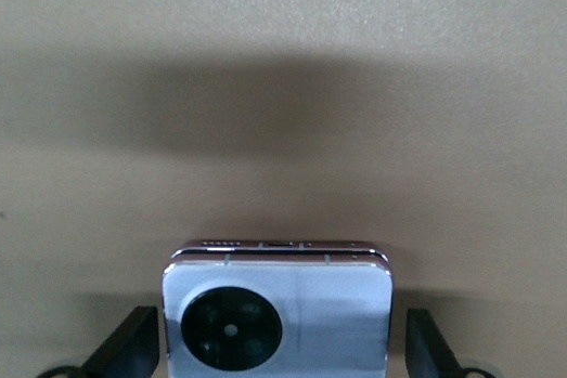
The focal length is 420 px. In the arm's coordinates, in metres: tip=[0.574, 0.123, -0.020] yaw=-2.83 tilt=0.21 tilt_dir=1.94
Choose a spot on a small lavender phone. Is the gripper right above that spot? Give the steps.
Small lavender phone: at (285, 316)
Where the gripper would land: (283, 317)
Offset right in the image: about 0.002 m
Offset up in the image: about 0.020 m
Image right, in the arm's axes = (cos(yaw), sin(yaw)) = (cos(-2.83), sin(-2.83)) = (-0.952, -0.307)
Image up, in the arm's axes = (-sin(yaw), cos(yaw)) = (0.307, -0.952)
Move = offset right * image right + offset up * image up = 0.002 * (-0.952, -0.307) + 0.020 * (0.307, -0.952) = (0.004, -0.020) m
New position = tip + move = (0.574, 0.123) + (0.004, -0.020) = (0.578, 0.103) m
Length of the move = sqrt(0.004^2 + (-0.020)^2) = 0.02040 m
Lined up (within 0.02 m)? 0.02040 >= 0.02, so no
